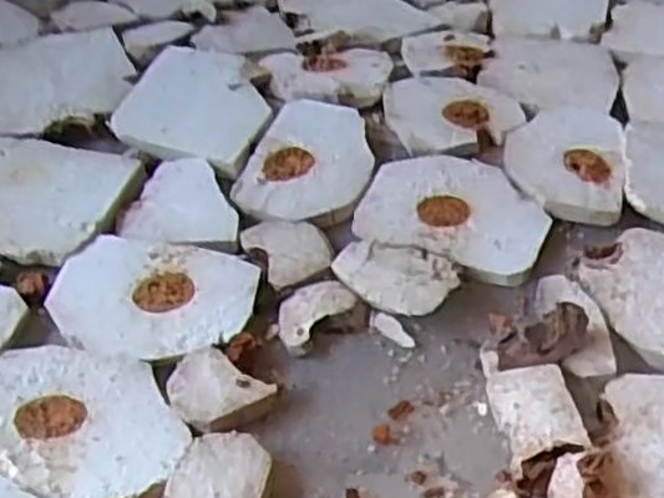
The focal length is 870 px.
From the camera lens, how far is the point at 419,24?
68.6 cm

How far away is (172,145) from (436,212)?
172 mm

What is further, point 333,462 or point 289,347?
point 289,347

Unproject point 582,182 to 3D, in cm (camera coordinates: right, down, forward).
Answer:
(15.5, -4.1, 53.5)

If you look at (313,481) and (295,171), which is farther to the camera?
(295,171)

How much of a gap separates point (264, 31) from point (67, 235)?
0.25m

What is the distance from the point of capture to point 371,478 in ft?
1.34

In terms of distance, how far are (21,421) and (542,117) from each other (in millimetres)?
379

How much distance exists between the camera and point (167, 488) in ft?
1.28

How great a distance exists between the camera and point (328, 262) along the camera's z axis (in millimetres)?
497

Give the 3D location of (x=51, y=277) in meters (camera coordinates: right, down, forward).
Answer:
(-0.158, 0.016, 0.497)

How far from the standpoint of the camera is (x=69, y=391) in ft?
1.41

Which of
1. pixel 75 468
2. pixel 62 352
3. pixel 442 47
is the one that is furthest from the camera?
pixel 442 47

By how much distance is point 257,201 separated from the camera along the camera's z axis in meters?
0.53

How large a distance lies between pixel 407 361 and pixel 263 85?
0.24 meters

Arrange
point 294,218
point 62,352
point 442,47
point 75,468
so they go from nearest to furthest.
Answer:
point 75,468, point 62,352, point 294,218, point 442,47

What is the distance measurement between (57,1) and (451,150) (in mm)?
328

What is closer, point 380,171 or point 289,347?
point 289,347

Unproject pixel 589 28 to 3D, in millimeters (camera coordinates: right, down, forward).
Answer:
(204, -175, 684)

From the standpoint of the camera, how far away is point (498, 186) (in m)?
0.53

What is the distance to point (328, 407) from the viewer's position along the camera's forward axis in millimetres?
441

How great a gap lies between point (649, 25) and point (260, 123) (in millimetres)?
334

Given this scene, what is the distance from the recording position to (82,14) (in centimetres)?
65.4
